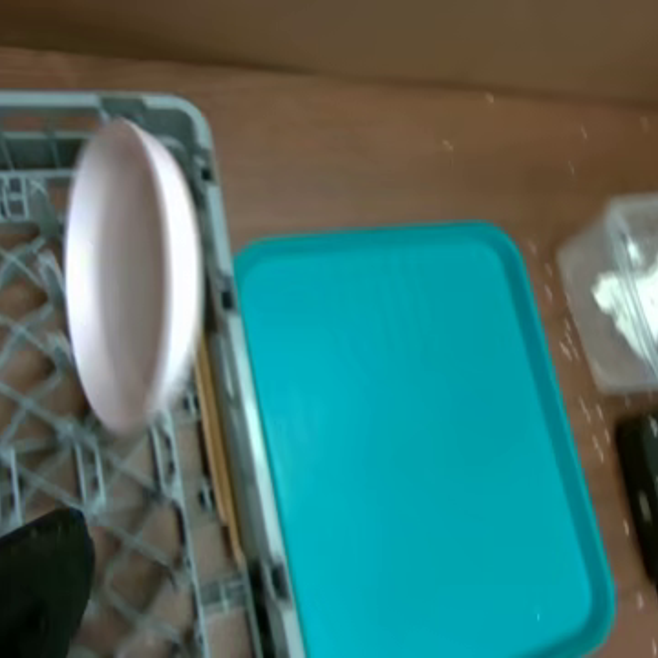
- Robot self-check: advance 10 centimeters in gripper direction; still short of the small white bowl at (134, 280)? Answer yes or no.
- Yes
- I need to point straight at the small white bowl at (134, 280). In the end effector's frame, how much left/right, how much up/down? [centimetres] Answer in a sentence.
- Move the gripper 13.8 centimeters to the left and 5.0 centimeters down.
